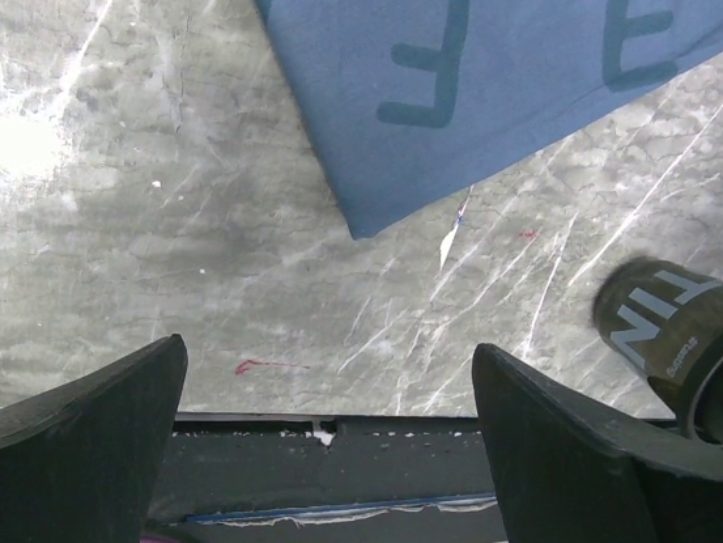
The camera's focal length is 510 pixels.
### How far back from the lens is the blue lettered cloth at (506, 64) in cm? Answer in a sentence.
The image puts the blue lettered cloth at (506, 64) at a depth of 23.9 cm.

### Which lies at a shorter distance from the camera: the spot at pixel (722, 195) or the spot at pixel (205, 62)? Answer in a sentence.
In the depth comparison of the spot at pixel (722, 195) and the spot at pixel (205, 62), the closer one is the spot at pixel (205, 62).

### Find the distance between the spot at pixel (178, 94) and the camera. In cm, please. Answer in a sentence.
The camera sees the spot at pixel (178, 94) at a depth of 20.1 cm.

